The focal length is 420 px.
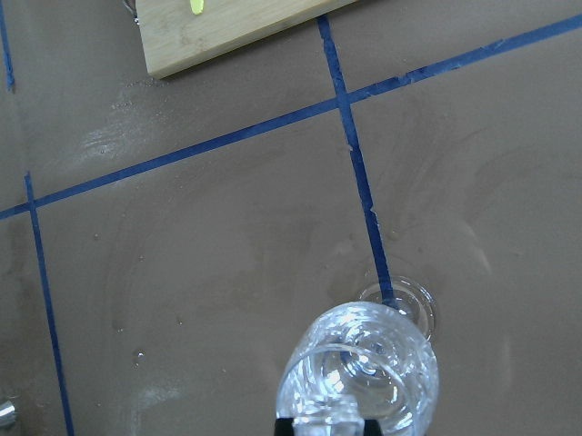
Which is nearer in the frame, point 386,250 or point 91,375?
point 386,250

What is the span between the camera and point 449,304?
0.353 m

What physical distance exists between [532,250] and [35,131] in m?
0.554

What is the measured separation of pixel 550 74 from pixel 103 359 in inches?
20.49

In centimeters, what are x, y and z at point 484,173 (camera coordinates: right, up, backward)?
(15.7, 3.6, -34.4)

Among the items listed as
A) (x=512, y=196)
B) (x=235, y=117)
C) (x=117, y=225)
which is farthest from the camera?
(x=117, y=225)

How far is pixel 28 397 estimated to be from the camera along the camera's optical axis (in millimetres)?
516

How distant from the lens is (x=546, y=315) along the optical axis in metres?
0.328

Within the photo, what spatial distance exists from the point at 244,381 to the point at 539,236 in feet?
0.972

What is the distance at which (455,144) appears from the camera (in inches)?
13.86

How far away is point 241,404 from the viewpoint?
0.417 m

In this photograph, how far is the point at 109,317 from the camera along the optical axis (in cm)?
47.4

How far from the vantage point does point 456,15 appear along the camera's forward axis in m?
0.352

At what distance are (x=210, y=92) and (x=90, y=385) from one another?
359 mm

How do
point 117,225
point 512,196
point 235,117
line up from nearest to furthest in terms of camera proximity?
point 512,196
point 235,117
point 117,225

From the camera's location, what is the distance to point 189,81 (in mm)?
440

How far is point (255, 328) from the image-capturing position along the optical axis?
0.413m

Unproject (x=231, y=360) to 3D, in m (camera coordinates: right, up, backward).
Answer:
(-0.061, -0.144, -0.422)

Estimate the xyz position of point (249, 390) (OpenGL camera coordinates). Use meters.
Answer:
(-0.042, -0.171, -0.415)

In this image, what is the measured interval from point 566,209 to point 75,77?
52.2 centimetres

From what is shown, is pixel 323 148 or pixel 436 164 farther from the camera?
pixel 323 148

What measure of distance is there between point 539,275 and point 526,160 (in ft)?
0.301

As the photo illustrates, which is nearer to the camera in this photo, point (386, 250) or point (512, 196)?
point (512, 196)
